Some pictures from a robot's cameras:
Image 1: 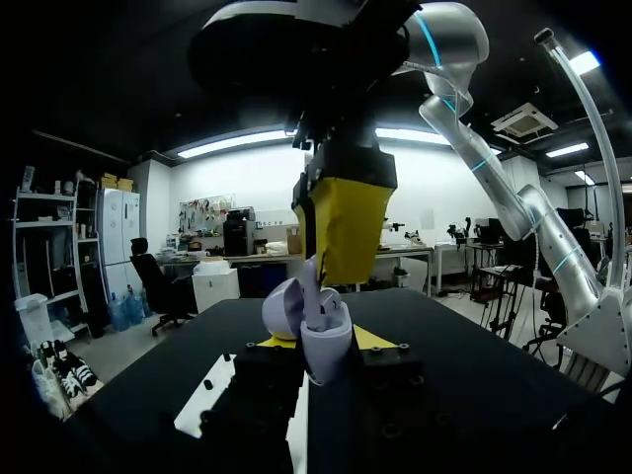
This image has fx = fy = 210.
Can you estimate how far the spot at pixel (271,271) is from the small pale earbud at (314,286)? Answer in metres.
2.78 m
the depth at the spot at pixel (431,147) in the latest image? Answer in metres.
3.13 m
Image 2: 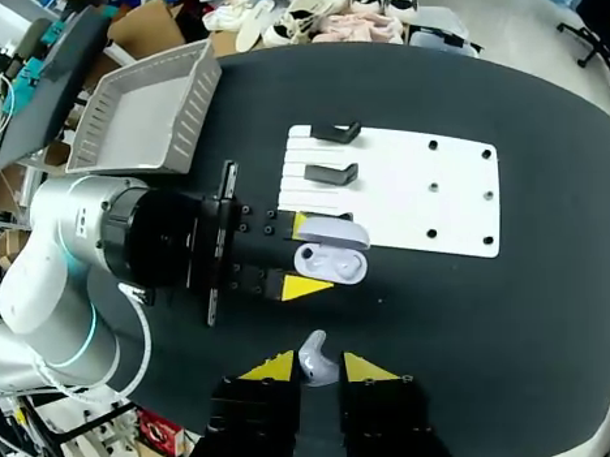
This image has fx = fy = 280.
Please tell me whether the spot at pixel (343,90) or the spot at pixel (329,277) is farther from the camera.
The spot at pixel (343,90)
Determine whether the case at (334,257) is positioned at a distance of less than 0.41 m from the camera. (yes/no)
Yes
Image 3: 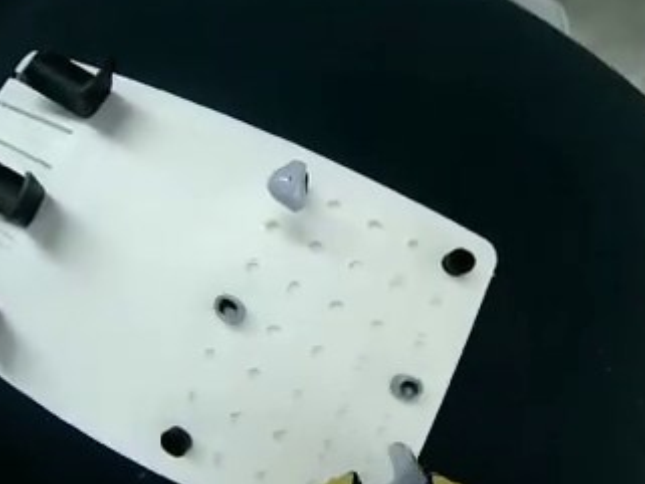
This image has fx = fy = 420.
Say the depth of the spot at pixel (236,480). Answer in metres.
0.16 m
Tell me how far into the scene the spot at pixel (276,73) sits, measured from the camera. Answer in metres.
0.21 m
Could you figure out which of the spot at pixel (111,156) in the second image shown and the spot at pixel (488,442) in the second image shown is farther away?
The spot at pixel (111,156) in the second image shown
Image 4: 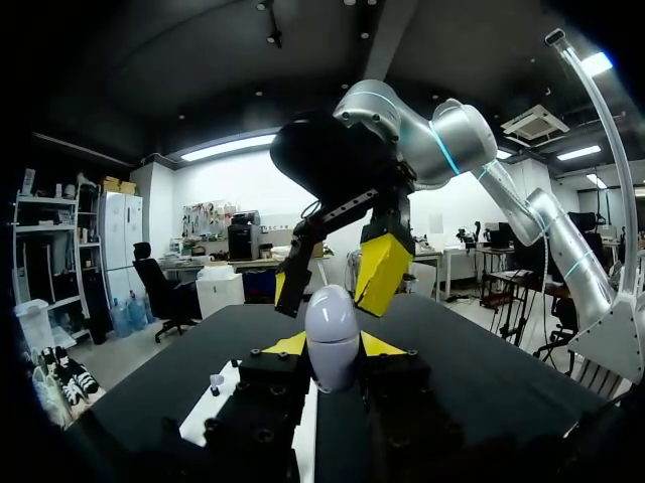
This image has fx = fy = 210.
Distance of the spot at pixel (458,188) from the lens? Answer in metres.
3.13 m
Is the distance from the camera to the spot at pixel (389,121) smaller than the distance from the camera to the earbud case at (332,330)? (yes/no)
No
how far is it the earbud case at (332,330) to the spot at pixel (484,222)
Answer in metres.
4.09 m
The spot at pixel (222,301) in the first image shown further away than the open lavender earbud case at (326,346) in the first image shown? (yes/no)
Yes
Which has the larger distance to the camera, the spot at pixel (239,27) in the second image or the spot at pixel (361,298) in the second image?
The spot at pixel (239,27) in the second image
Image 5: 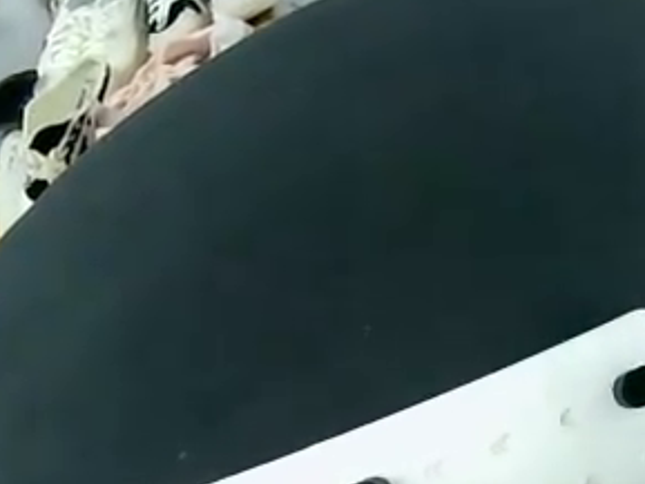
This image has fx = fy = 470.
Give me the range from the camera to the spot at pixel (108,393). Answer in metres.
0.18 m
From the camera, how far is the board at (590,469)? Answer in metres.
0.10 m
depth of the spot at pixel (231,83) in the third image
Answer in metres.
0.21 m
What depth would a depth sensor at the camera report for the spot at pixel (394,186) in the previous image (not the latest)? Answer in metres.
0.14 m
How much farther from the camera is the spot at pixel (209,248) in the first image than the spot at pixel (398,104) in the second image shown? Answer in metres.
2.60 m
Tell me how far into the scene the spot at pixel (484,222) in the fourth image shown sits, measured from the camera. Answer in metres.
3.14 m
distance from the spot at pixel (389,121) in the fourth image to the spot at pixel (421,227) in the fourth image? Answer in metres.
3.17 m
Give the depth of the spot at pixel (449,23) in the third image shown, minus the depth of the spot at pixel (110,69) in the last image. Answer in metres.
-0.38 m
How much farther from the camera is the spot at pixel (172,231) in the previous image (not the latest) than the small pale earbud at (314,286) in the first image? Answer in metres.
2.91 m
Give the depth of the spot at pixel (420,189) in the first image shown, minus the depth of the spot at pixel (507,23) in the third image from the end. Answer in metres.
2.87 m
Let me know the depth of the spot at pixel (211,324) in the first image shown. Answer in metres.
0.45 m
